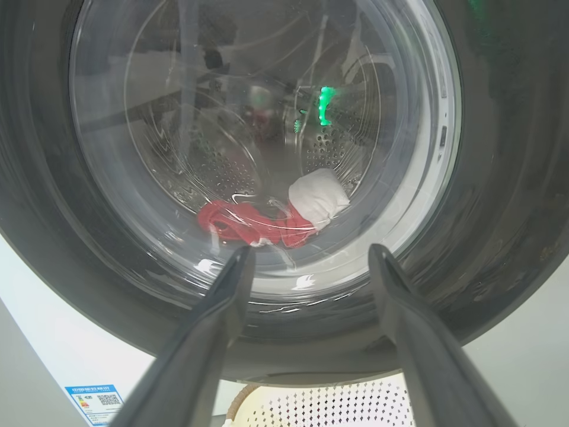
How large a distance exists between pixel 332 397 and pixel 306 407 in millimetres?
42

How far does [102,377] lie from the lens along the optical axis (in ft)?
1.306

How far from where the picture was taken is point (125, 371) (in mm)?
395

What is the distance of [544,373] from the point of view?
0.499m

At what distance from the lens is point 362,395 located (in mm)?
431

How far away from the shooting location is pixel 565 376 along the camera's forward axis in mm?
490

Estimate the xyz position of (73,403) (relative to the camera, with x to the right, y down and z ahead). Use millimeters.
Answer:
(-298, 270, 422)

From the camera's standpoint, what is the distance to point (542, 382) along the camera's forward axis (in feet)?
1.588

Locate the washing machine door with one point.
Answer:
(531, 178)

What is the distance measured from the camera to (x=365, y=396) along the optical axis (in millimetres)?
431

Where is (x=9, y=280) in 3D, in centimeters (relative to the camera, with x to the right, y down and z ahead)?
(-28.9, 7.0, 31.5)

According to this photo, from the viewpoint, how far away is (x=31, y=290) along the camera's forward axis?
0.323m

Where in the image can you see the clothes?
(245, 223)
